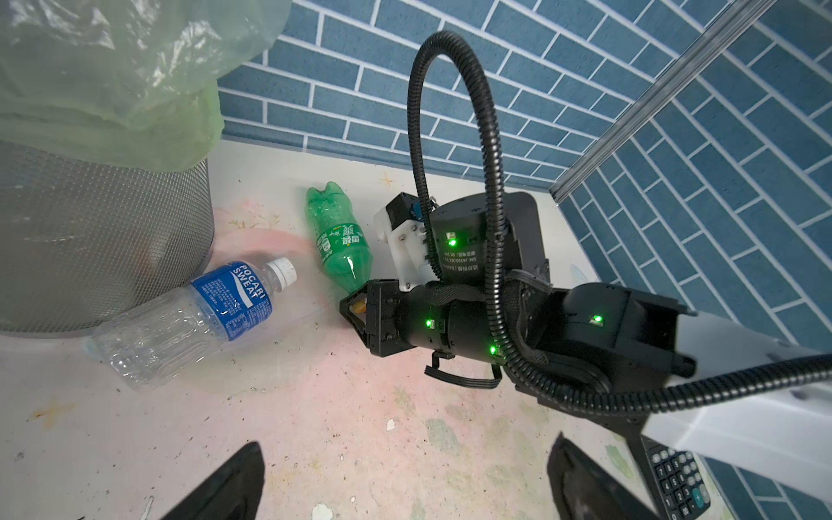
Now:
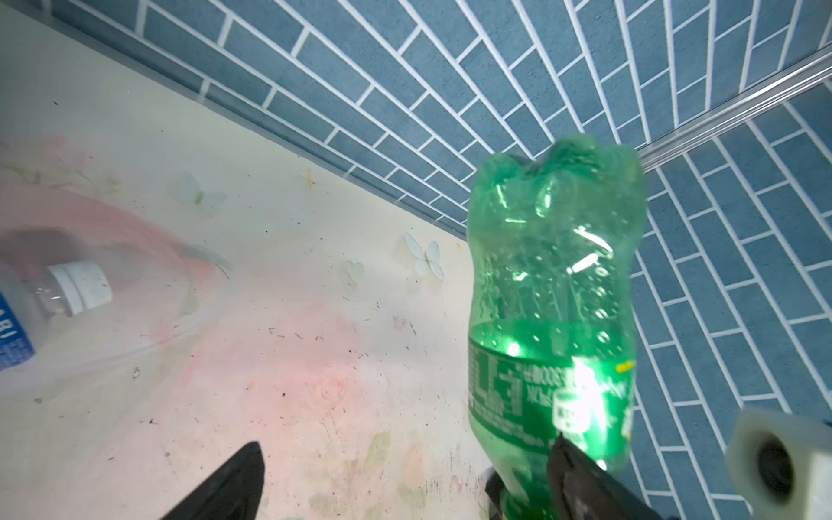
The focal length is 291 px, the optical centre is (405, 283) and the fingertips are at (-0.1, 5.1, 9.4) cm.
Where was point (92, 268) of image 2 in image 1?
[285, 260]
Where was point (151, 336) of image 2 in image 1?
[318, 303]
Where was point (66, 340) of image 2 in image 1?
[279, 309]
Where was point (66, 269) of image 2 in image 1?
[274, 262]
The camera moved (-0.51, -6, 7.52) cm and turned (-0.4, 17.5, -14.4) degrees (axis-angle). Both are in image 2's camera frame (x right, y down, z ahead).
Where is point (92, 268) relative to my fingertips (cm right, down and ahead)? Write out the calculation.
Match in image 1: (285, 260)
Lens distortion: small
Without the rotation = (285, 260) rotated by (0.4, -17.5, 14.4) degrees = (175, 206)
Shift in x = 175 − 92 = 83 px
Pixels from centre = 175 − 405 = -230 px
Depth = (focal length × move right − pixels from centre × move ahead) ÷ shift = (291 × (-0.51) − (-230) × 7.52) ÷ 83 = (-148.41 − (-1729.6)) ÷ 83 = 1581.19 ÷ 83 = 19.1 cm
Right of the camera = (x − centre x) × depth ÷ focal length = (92 − 405) × 19.1 ÷ 291 = -20.5 cm
Down from the camera = (y − centre y) × depth ÷ focal length = (268 − 283) × 19.1 ÷ 291 = -1.0 cm
Offset = (right, down, depth) − fingertips = (-20.5, -1.0, 19.1) − (-0.1, 5.1, 9.4) = (-20.4, -6.1, 9.7) cm
Would closing now pinch that exact spot? no
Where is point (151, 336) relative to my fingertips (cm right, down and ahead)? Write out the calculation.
Match in image 1: (318, 303)
Lens distortion: small
Without the rotation = (318, 303) rotated by (0.4, -17.5, 14.4) degrees = (206, 266)
Shift in y = 266 − 336 = -70 px
Pixels from centre = 266 − 283 = -17 px
Depth = (focal length × move down − pixels from centre × move ahead) ÷ shift = (291 × (-6) − (-17) × 7.52) ÷ (-70) = (-1746 − (-127.84)) ÷ (-70) = -1618.16 ÷ (-70) = 23.1 cm
Right of the camera ≈ -20.1 cm
Down from the camera ≈ 3.8 cm
Offset = (right, down, depth) − fingertips = (-20.1, 3.8, 23.1) − (-0.1, 5.1, 9.4) = (-20.0, -1.3, 13.7) cm
Would closing now pinch that exact spot? no
